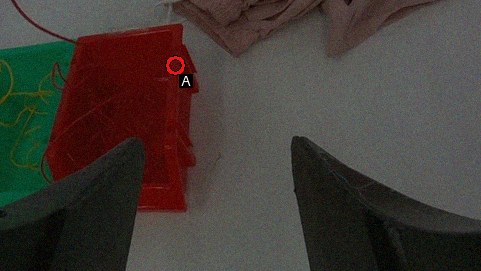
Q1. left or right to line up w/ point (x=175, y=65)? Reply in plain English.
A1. Left.

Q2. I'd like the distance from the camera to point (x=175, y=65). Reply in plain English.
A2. 360 mm, roughly.

